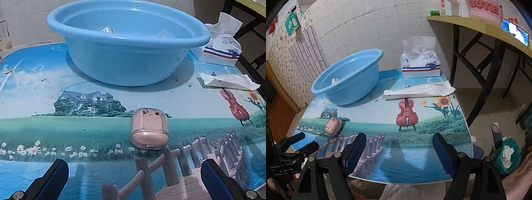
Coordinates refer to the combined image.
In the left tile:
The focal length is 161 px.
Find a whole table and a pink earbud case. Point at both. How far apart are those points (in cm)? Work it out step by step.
Whole table: at (4, 172), depth ≈ 12.4 cm
Pink earbud case: at (149, 130), depth ≈ 15.5 cm
Difference across the image ≈ 16.3 cm
Depth difference = 15.5 − 12.4 = 3.1 cm
Distance = √(difference across the image² + depth difference²) = √(16.3² + 3.1²) = 16.6 cm
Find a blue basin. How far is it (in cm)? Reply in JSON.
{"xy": [127, 41], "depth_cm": 13.4}
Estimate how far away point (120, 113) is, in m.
0.20
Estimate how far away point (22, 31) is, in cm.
57.1
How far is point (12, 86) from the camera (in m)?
0.21
